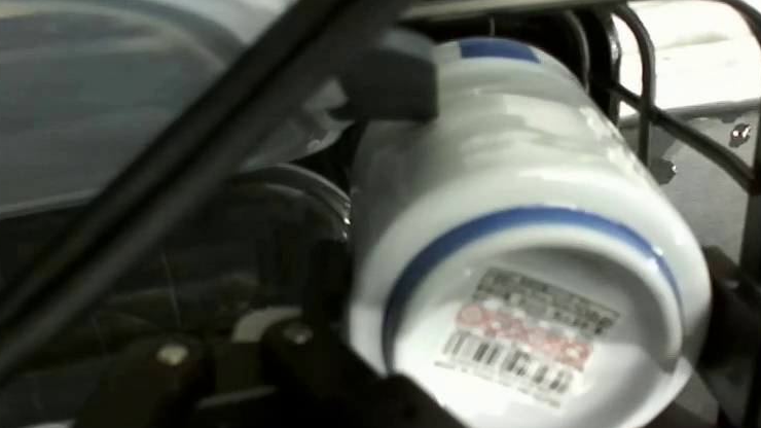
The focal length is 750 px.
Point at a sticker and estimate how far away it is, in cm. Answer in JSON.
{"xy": [528, 330], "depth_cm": 14.3}
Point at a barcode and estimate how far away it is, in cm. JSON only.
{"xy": [496, 356], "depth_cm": 14.5}
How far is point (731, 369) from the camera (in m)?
0.137
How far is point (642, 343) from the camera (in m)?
0.143
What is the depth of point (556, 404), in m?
0.149
